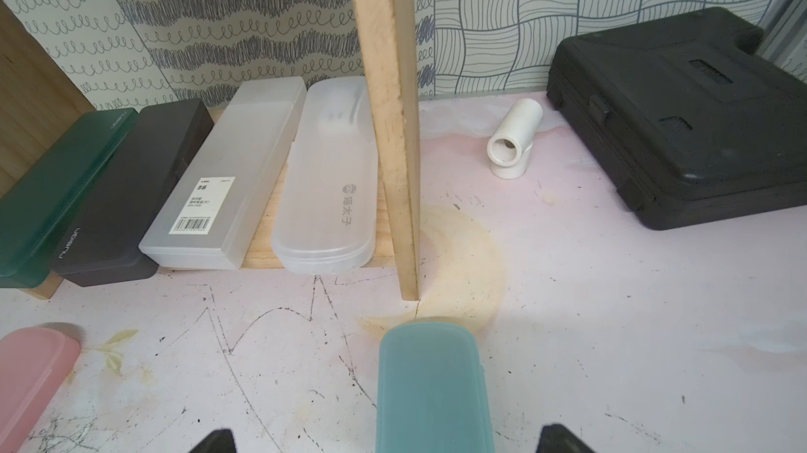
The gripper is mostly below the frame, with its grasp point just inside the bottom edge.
Find the left/right offset of the dark green case at pixel 3,252 relative to the tips of the gripper. Maybe 29.7 cm to the left.
Measure the sideways offset of the black case at pixel 710,136 from the jaws. My estimate is 25.8 cm to the right.
How far away is the barcode label at pixel 209,194 from the hand's fingertips? 23.1 cm, roughly.
How far must the end effector move forward until its tips are level with the dark green case at pixel 3,252? 16.2 cm more.
